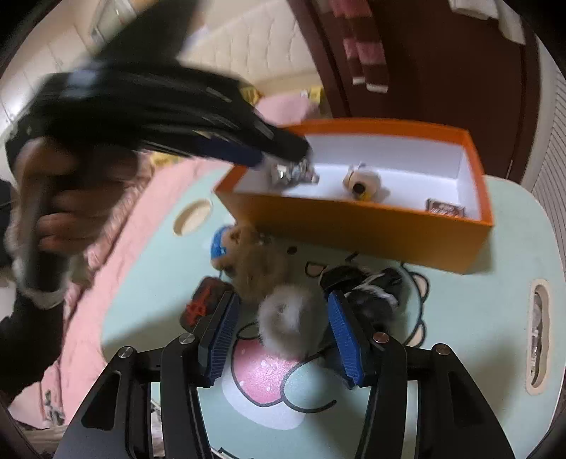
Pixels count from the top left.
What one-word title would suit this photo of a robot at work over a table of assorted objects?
Tidying
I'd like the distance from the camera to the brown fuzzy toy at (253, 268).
7.0 inches
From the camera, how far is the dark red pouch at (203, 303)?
7.0 inches
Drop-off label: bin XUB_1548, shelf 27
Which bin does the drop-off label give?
The label gives bin XUB_1548.
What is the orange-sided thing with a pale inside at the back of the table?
It is an open box with a few small items inside.
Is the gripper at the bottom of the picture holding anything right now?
No, its two fingers are open and don't appear to be gripping anything.
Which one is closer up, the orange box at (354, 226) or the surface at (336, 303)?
The surface at (336, 303)
